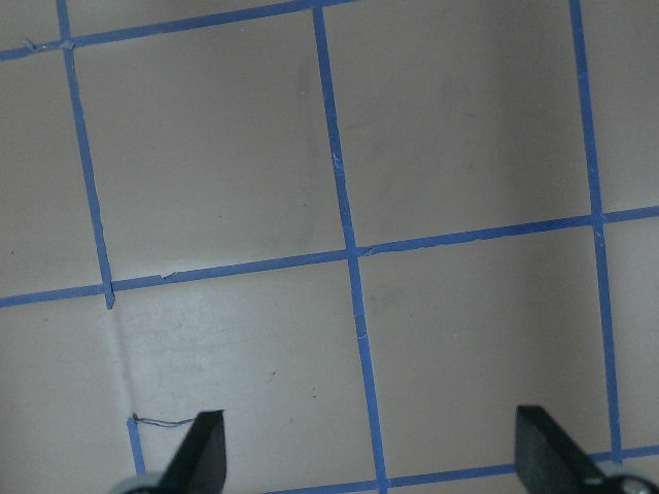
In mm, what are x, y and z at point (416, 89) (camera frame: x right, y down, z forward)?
(80, -150, 455)

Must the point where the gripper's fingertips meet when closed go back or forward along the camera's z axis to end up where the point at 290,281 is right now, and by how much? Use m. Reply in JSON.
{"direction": "forward", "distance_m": 0.315}

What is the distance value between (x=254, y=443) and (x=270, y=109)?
1.102ft

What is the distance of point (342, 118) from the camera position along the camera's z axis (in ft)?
1.507

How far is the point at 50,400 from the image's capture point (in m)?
0.494

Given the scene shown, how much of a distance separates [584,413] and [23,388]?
1.881ft

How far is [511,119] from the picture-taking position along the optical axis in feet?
1.491

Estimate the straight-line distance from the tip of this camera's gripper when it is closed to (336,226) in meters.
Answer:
0.319

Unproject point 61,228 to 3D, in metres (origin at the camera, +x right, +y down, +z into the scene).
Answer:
(-0.270, -0.018, 0.477)

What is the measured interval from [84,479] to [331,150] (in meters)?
0.427

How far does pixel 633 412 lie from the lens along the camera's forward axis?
476mm

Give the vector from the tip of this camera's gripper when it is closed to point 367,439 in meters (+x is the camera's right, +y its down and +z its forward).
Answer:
(0.024, 0.139, 0.328)

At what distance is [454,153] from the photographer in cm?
45.9

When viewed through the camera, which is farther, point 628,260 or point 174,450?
point 174,450

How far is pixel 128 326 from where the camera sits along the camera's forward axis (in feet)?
1.590

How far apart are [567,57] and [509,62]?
0.055 meters

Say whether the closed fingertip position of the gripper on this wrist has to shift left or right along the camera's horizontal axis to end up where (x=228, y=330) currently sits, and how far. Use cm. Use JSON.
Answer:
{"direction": "left", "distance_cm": 11.6}

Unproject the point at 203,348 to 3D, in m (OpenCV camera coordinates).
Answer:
(-0.130, 0.102, 0.484)

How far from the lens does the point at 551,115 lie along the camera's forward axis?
453 mm

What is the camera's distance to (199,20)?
1.491ft

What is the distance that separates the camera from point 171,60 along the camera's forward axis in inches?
18.07

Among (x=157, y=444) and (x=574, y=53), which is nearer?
(x=574, y=53)

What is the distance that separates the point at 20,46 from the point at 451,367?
0.528 m

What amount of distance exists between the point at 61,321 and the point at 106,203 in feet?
0.429
